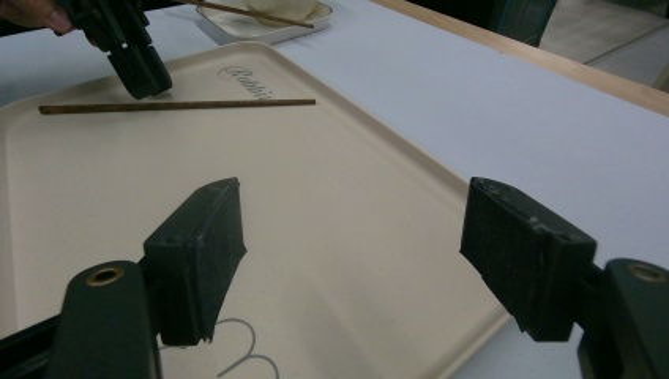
Q1. How far away does pixel (161,237) sit from the point where this was shot, in cm?
A1. 6.9 centimetres

Q2. Taking pixel (212,193) as the reference, how far behind it is pixel (78,68) in depth, in cm?
A2. 29.6 centimetres

Q3. what depth is pixel (464,185) at
(in cm)
A3. 23.0 centimetres

Q4. I'm wondering how far pixel (78,68) is from pixel (422,95). (in cm)
A4. 38.1 centimetres

